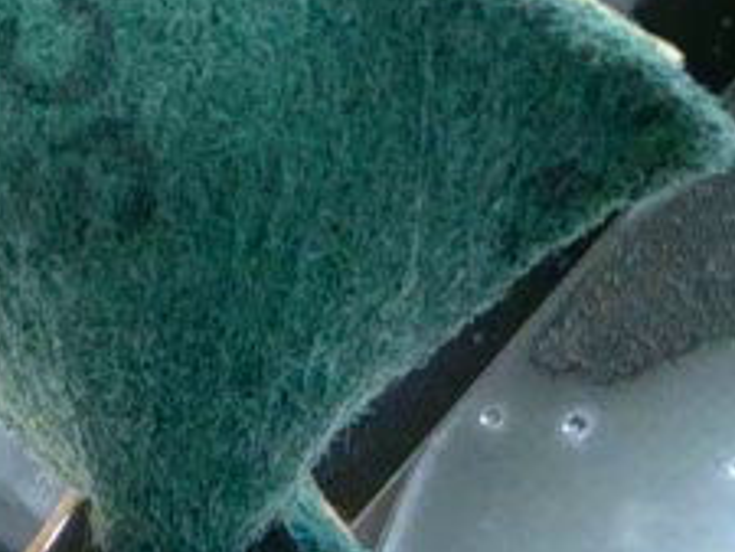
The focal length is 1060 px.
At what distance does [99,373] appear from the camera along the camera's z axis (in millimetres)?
73

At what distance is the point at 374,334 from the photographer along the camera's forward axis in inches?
3.01

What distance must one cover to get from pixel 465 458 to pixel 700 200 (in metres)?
0.078

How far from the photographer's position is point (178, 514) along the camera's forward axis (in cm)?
7.6

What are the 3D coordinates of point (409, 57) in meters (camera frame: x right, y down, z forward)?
(0.003, -0.014, 0.070)

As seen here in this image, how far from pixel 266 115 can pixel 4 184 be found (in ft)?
0.060

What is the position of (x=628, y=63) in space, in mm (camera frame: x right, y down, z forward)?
(17, -14, 73)

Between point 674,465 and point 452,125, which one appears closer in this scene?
point 452,125

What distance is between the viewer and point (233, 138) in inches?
2.67

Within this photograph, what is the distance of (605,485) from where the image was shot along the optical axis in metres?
0.268

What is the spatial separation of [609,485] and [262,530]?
198mm

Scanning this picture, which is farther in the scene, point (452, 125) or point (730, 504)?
point (730, 504)

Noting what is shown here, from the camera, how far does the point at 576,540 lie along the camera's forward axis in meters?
0.271

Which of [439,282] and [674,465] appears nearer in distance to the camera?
[439,282]

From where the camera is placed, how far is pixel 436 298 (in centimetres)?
7.7

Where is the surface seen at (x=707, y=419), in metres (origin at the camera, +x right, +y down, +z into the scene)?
(0.076, 0.032, 0.267)

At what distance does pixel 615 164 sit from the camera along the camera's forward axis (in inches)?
2.98

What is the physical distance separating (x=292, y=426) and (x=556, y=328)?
18.3cm

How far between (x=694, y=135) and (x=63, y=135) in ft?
0.138

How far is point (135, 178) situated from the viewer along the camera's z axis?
6.8 cm
